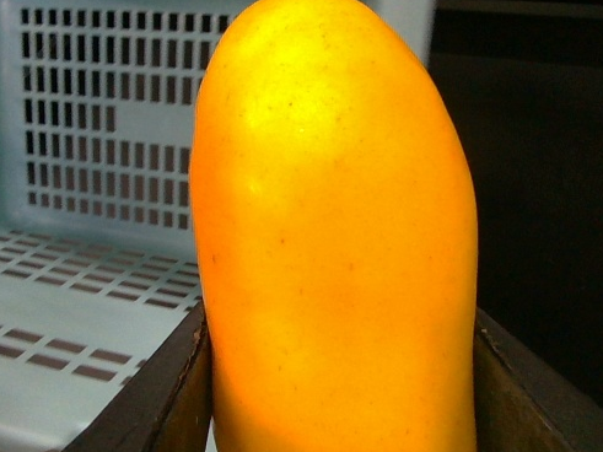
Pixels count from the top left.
Between the basket located at (77, 149) and the yellow mango located at (334, 261), the one more in the foreground is the yellow mango.
Looking at the spot at (98, 311) and the spot at (85, 229), the camera sits closer to the spot at (98, 311).
distance from the basket located at (77, 149) to the yellow mango located at (334, 261) is roughly 39.0 centimeters
In this image, the depth of the spot at (333, 425) is roughly 7.2 centimeters.
Along the camera's viewing axis, the spot at (172, 378) is 7.3 centimeters out.
Of the two, the spot at (151, 84) and the spot at (414, 396), the farther is the spot at (151, 84).
By my estimate, the spot at (272, 41) is 7.5 centimeters from the camera.
The Euclidean distance from the spot at (172, 378) to the spot at (151, 84) measures 35.0 centimeters.
